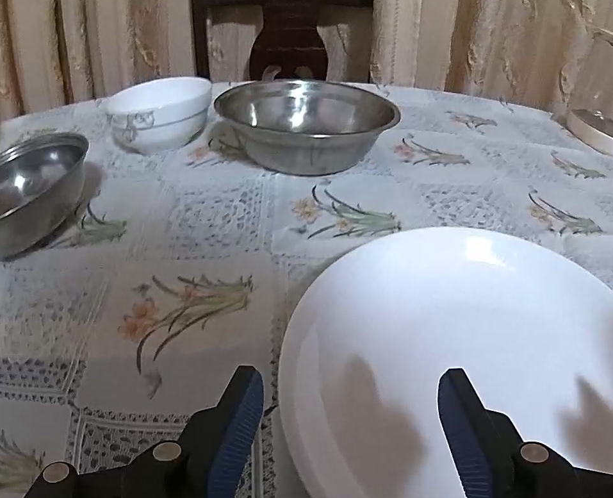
How much farther from the camera is the surface at (51, 266) than the surface at (590, 486) (m)?
0.186
How far off is the surface at (208, 173) from whoever took this picture (m)?
0.339
what is distance of the surface at (430, 261) to the camera
In m, please.
0.217
What distance is the surface at (391, 17) from the camera at (m)?
0.609
So how far away from us is the surface at (485, 11) in this picture (m)?
0.626
Please tell me the depth of the surface at (599, 445) as seen from the camera. In m, please.
0.135
